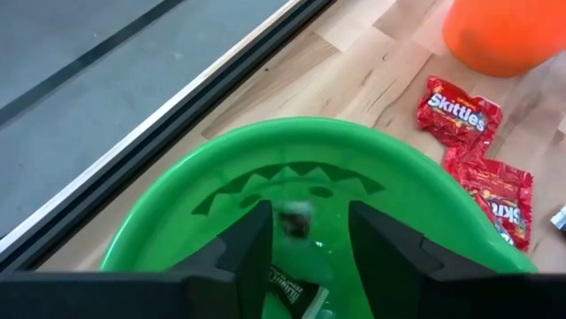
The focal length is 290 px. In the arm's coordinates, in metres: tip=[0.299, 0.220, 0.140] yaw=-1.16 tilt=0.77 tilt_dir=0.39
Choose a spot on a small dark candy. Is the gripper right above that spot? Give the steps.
Small dark candy: pixel (295, 219)
Spot straight below the gripper: (296, 252)
Error right in the image ≈ -0.001 m
Error up in the image ≈ 0.019 m
Image right, in the arm's axes = (cos(yaw), sin(yaw)) = (cos(-1.16), sin(-1.16)) = (0.399, -0.917)
Image up, in the arm's axes = (-sin(yaw), cos(yaw)) = (0.917, 0.399)
Move = error right * image right + error up * image up = -0.001 * (0.399, -0.917) + 0.019 * (0.917, 0.399) = (0.017, 0.008) m
New position = tip + move = (0.299, 0.220) + (0.017, 0.008) = (0.316, 0.228) m
Length of the move = sqrt(0.017^2 + 0.008^2) = 0.019 m
Lined up (within 0.02 m)? 0.019 < 0.02, so yes
